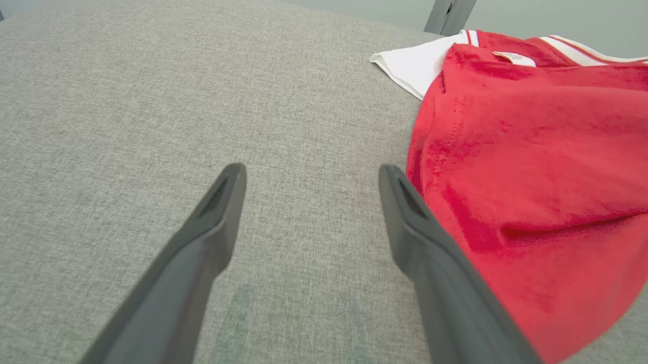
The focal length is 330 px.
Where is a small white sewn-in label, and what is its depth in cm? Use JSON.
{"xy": [523, 61], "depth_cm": 29.5}
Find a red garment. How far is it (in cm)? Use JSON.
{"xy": [565, 147], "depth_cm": 19.6}
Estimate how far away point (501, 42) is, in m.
0.32
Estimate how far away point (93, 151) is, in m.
0.18
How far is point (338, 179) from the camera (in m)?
0.19
